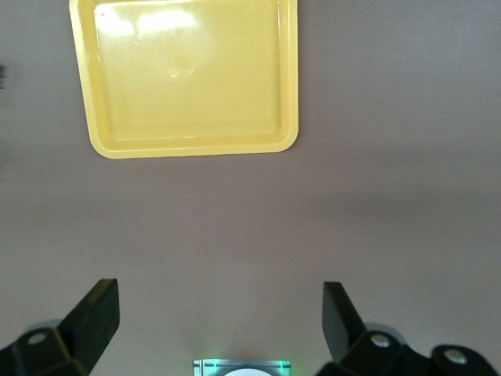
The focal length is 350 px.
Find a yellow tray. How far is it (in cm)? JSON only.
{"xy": [187, 58], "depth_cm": 55.2}
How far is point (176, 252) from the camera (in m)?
0.638
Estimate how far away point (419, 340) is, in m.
0.682
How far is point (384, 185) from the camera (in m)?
0.602
